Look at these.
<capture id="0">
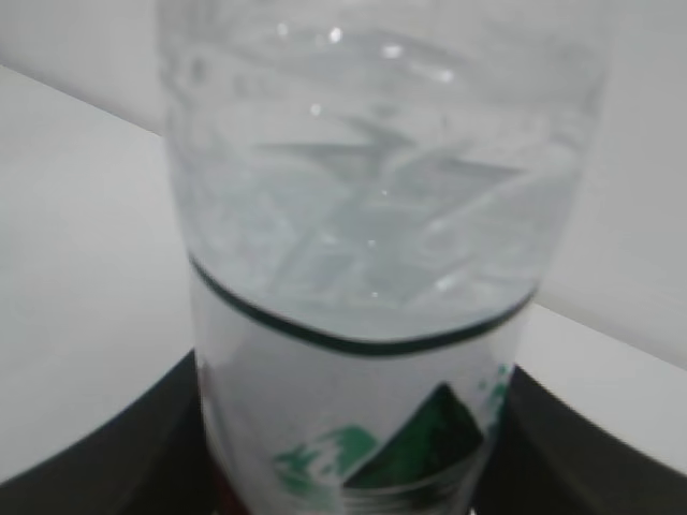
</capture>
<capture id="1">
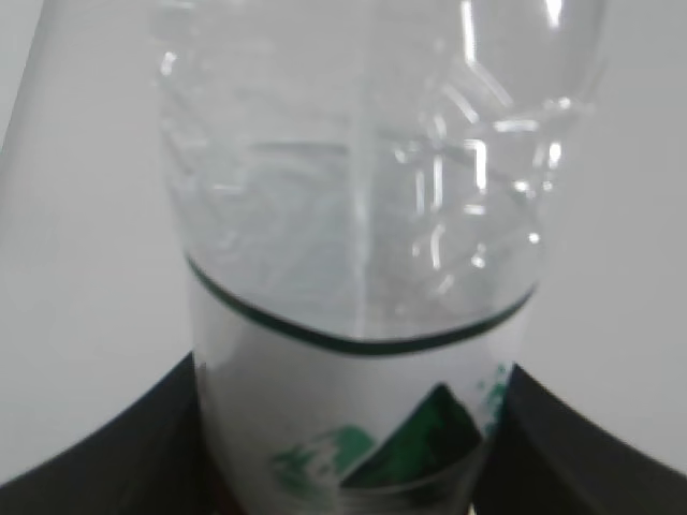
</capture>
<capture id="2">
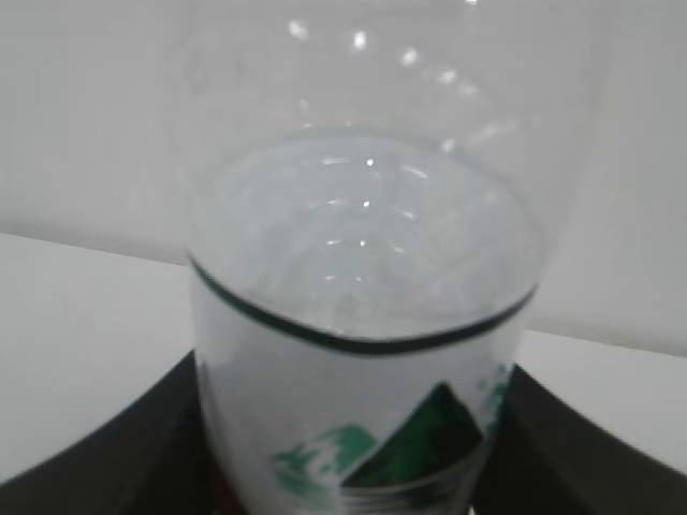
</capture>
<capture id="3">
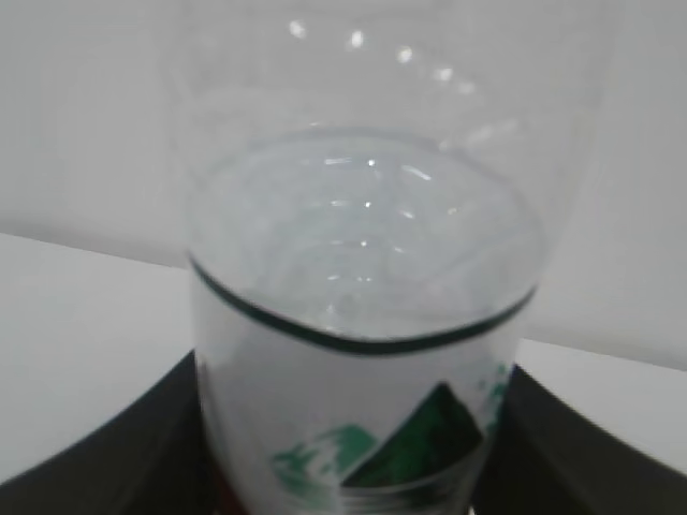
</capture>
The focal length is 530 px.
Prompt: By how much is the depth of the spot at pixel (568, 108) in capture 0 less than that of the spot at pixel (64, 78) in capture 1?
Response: 16.2 cm

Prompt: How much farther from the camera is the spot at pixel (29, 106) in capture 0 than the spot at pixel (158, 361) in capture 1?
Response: 21.1 cm

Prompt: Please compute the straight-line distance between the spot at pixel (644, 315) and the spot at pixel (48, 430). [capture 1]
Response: around 46.7 cm

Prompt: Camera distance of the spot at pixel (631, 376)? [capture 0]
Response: around 35.8 cm

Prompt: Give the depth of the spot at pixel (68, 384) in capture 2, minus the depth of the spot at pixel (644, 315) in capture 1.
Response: -13.1 cm

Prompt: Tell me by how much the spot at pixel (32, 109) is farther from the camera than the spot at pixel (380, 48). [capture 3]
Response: around 8.1 cm

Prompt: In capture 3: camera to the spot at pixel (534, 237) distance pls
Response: around 30.8 cm

